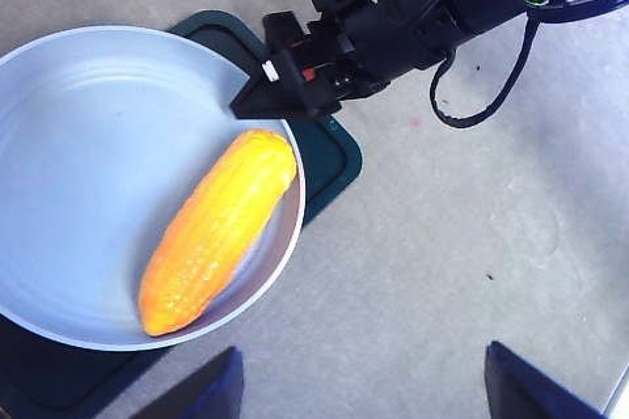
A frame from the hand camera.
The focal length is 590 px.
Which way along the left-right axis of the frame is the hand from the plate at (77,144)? Right
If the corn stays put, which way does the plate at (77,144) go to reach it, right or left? Right
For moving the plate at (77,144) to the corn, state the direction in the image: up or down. Down
